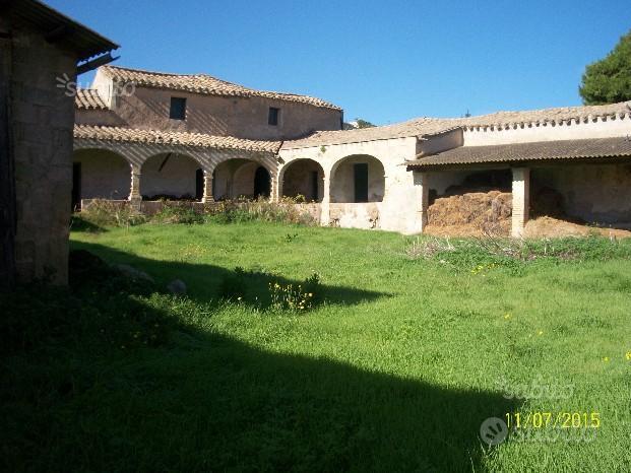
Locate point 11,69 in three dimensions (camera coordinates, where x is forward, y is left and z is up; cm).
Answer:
(689, 376, 207)

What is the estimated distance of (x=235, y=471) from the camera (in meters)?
3.36

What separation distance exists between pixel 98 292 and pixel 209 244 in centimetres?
828

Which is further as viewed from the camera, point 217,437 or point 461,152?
point 461,152

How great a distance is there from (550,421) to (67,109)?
22.6 feet

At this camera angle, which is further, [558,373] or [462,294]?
[462,294]

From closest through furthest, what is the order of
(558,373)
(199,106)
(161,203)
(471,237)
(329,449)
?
(329,449) → (558,373) → (471,237) → (161,203) → (199,106)

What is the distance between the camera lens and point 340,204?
893 inches

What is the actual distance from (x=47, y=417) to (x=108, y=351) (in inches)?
61.3

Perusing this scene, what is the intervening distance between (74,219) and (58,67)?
1124 cm

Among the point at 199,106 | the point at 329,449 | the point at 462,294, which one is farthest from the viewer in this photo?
the point at 199,106

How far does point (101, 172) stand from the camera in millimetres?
22195

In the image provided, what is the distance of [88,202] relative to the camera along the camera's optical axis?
19.4 meters

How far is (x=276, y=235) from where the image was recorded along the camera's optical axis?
17923mm

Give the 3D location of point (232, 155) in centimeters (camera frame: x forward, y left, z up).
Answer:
(2330, 349, 338)

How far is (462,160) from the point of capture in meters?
18.3

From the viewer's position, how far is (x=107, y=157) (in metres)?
22.3

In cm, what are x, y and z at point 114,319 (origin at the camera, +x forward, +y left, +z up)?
(612, 221, -91)

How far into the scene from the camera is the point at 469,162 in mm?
18089

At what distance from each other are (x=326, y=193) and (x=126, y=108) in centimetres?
890

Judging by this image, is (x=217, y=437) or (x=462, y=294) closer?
(x=217, y=437)

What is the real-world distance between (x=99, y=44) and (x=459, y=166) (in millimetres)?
13490

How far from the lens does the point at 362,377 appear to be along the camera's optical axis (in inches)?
201
